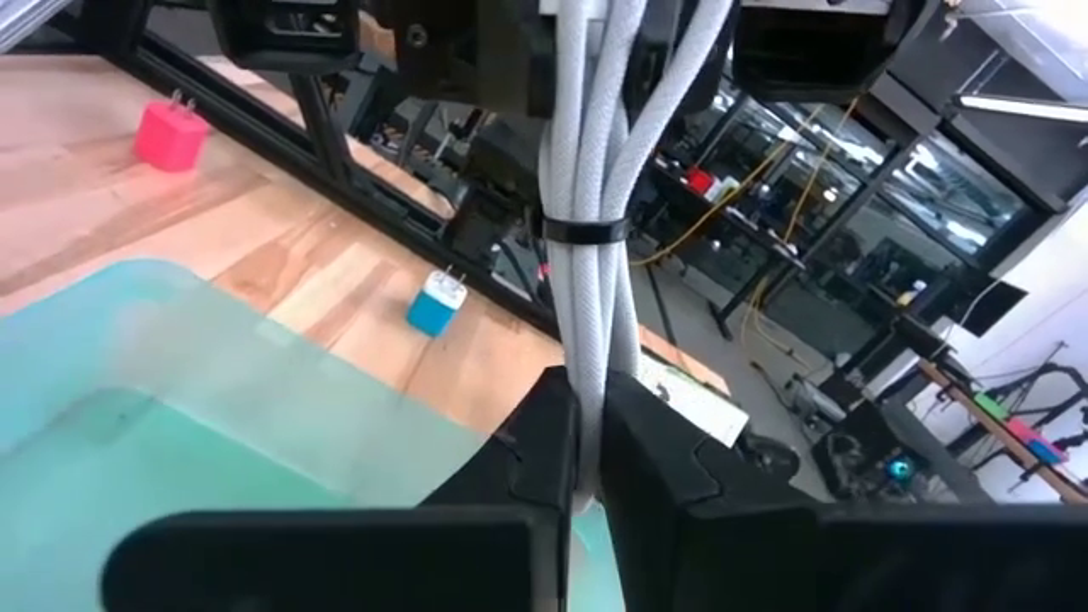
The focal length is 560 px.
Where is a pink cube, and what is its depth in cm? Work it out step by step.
Location: (167, 133)
Edges: (156, 168), (184, 103)
Apparent size = sqrt((184 - 156)**2 + (168 - 103)**2) = 71 px
Real size ~ 5.3 cm
Depth = focal length * real size / apparent size = 560 * 5.3 / 71 = 41.8 cm
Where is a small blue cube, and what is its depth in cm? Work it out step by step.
Location: (437, 303)
Edges: (419, 331), (453, 276)
Apparent size = sqrt((453 - 419)**2 + (331 - 276)**2) = 65 px
Real size ~ 5.1 cm
Depth = focal length * real size / apparent size = 560 * 5.1 / 65 = 43.9 cm
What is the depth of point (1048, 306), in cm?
369.7
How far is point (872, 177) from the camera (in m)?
4.186
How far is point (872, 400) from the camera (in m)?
3.190
